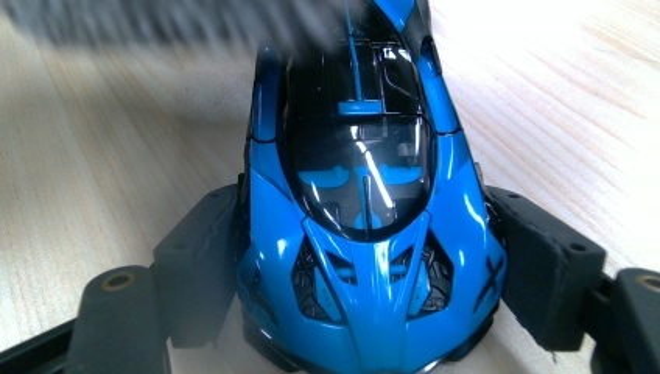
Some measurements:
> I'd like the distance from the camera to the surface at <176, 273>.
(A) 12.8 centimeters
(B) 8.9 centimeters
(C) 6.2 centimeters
C
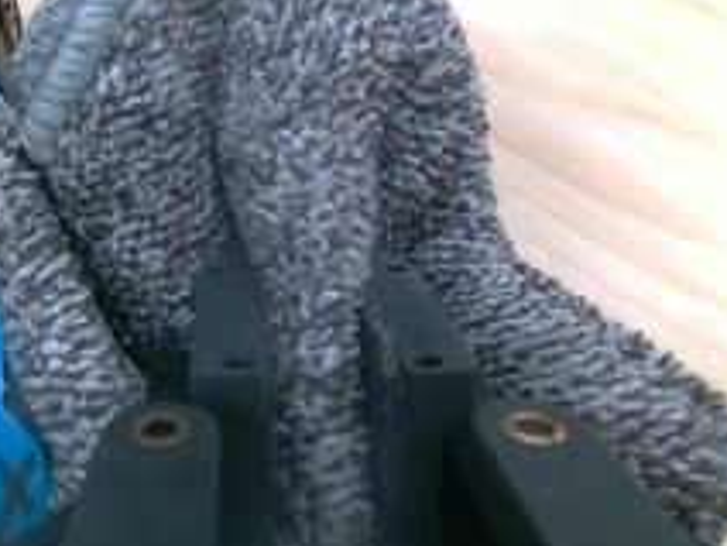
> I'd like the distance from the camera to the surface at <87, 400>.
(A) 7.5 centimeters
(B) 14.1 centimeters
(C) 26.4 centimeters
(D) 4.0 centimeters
A
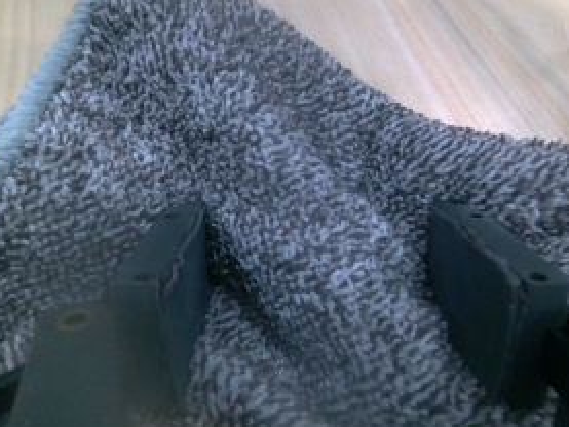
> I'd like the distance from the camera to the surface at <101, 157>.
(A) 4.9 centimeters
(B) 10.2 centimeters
B
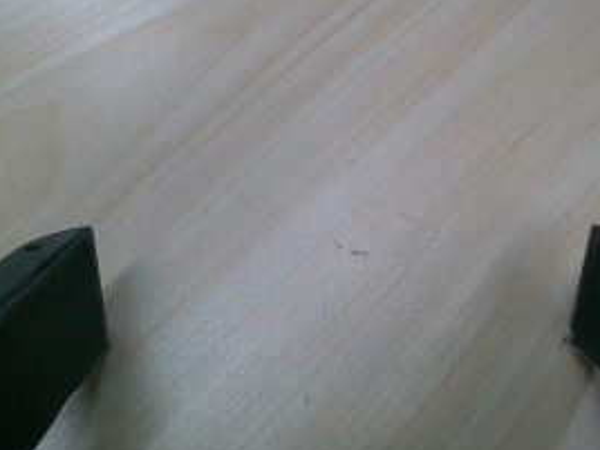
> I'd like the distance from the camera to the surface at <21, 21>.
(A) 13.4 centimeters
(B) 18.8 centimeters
A
